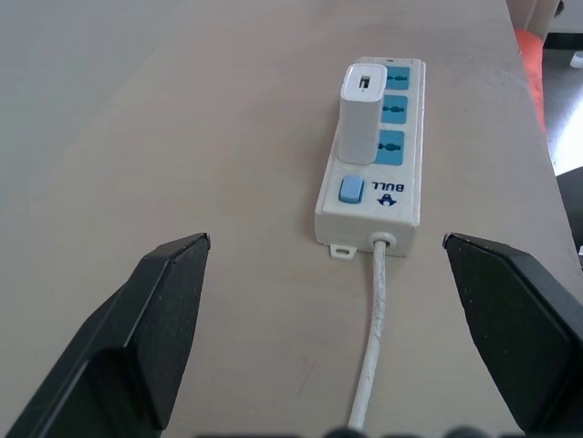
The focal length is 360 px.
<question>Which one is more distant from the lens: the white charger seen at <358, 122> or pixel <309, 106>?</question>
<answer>The more distant is pixel <309, 106>.</answer>
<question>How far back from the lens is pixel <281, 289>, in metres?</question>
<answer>About 0.209 metres from the camera.</answer>
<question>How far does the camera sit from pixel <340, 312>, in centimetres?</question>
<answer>It's about 19.7 centimetres away.</answer>
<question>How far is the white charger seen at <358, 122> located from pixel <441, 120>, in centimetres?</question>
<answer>12.5 centimetres or so.</answer>
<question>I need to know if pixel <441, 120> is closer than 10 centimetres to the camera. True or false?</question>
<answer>false</answer>
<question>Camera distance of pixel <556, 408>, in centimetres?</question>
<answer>Around 6.3 centimetres.</answer>
